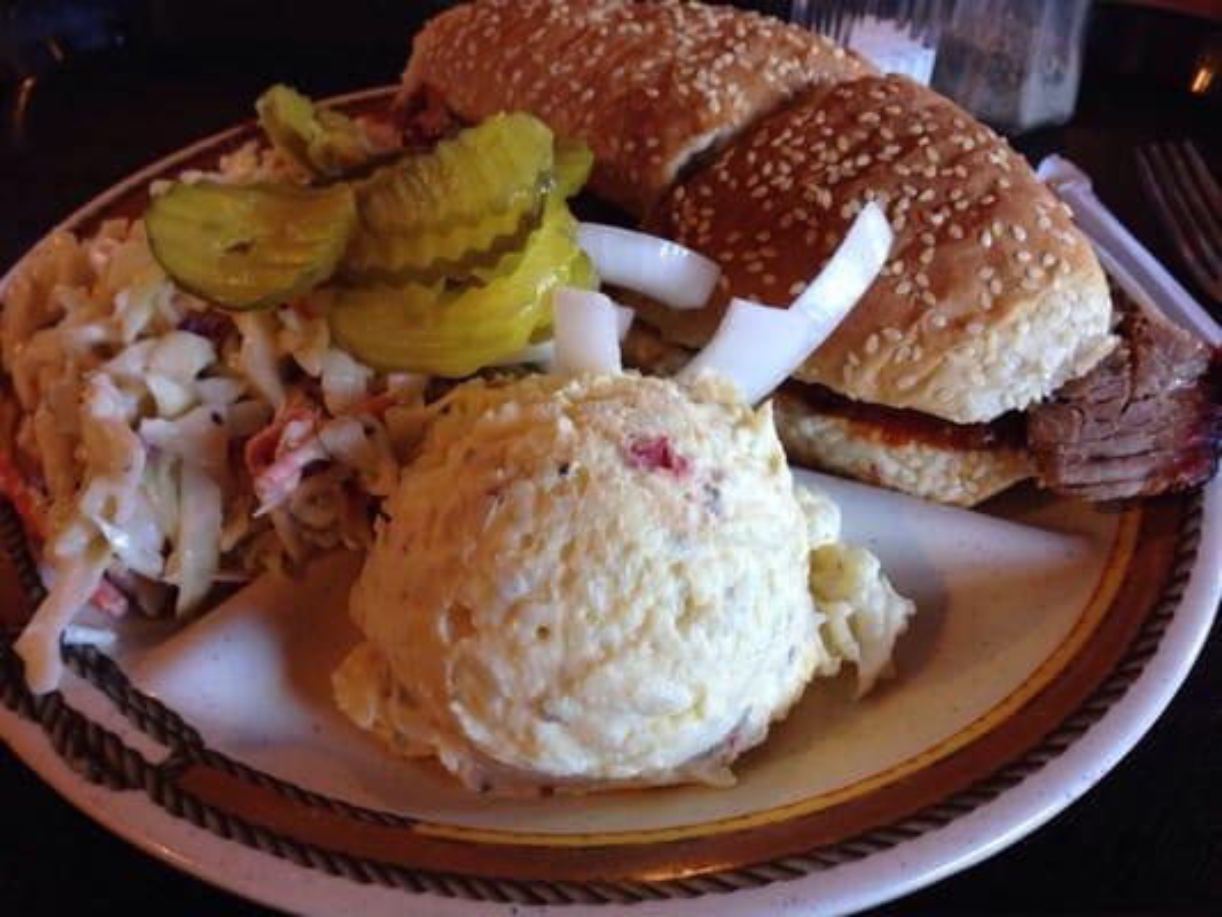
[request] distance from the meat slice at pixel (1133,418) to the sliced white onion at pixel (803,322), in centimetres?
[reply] ~7.1 centimetres
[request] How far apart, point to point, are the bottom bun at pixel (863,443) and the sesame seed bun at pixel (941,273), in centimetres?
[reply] ~4.0 centimetres
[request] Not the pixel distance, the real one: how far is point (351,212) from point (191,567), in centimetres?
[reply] ~8.0 centimetres
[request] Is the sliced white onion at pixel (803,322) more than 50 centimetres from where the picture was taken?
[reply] no
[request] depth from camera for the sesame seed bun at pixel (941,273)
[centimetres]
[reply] ~39.8 centimetres
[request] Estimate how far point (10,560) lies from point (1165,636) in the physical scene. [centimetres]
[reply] ~23.1 centimetres
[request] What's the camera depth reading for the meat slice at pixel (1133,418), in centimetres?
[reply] ~39.3 centimetres
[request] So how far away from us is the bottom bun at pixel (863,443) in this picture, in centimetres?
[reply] ~40.9 centimetres
